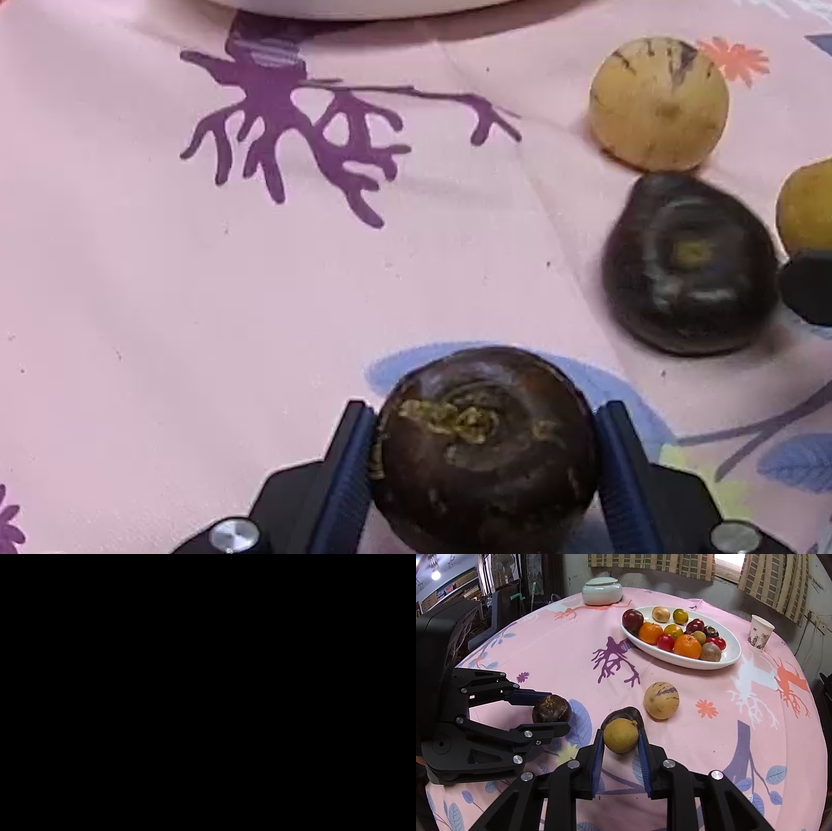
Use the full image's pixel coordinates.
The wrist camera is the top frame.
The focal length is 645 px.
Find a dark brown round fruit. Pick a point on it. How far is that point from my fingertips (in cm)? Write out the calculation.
Where the fingertips would meet: at (481, 419), depth ≈ 13.1 cm
Dark brown round fruit: at (484, 461), depth ≈ 10.2 cm
Forward = object depth − fingertip depth = 10.2 − 13.1 = -2.9 cm
Right of the fingertips ≈ 0.1 cm
Down from the fingertips ≈ 0.0 cm
Distance = √(forward² + right² + down²) = √((-2.9)² + 0.1² + 0.0²) = 2.9 cm
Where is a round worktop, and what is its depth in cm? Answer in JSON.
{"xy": [63, 237], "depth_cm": 17.6}
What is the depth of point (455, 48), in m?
0.230
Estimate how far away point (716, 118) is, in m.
0.173
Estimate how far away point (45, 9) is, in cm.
25.6
